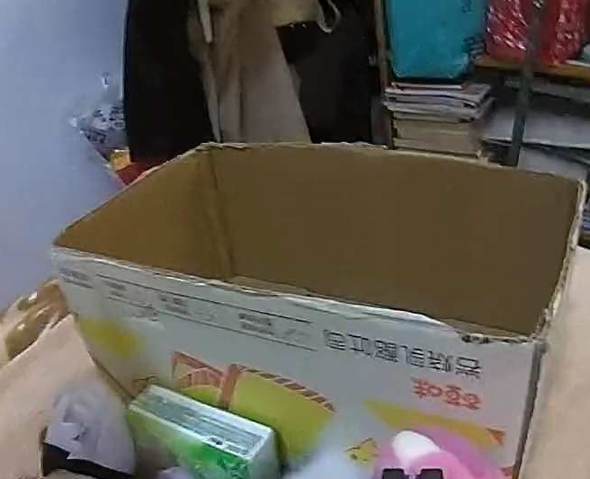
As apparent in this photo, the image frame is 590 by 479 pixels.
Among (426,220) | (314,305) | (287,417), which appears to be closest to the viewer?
(314,305)

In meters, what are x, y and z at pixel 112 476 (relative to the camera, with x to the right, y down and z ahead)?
(-0.091, 0.106, 0.236)

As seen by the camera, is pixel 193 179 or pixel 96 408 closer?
pixel 96 408

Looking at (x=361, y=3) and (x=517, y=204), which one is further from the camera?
(x=361, y=3)

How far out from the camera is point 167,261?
1.180ft

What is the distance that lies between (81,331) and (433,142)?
89.3 centimetres

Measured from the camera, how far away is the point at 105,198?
133.5cm

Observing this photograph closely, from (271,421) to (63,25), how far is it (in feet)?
3.87

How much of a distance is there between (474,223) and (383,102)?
0.84 metres

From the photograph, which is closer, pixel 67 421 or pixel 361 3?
pixel 67 421

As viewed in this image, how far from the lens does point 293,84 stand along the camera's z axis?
1.12 m

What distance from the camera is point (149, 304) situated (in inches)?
9.66

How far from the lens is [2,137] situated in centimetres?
110.8

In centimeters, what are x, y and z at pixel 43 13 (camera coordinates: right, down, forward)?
(-57.6, -52.1, 108.4)

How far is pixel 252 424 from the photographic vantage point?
0.24 m

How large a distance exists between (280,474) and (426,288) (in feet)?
0.49

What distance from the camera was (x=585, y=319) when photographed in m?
0.33

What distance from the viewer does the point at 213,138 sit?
1.18 metres

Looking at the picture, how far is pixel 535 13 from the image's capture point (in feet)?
2.57

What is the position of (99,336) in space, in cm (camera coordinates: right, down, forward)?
(-10.9, 4.8, 28.9)

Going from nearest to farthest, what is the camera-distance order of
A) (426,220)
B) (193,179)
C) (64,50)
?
1. (426,220)
2. (193,179)
3. (64,50)

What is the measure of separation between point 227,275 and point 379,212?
137 mm

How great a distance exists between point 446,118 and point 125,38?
66.8 cm
